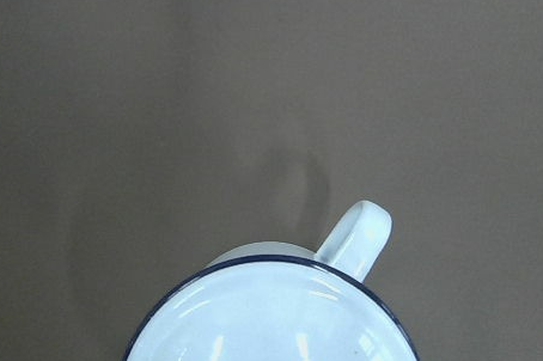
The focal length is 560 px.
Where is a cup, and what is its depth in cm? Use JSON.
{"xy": [269, 353], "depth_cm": 17.8}
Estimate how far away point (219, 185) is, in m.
0.293
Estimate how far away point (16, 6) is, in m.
0.299
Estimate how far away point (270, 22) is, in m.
0.293
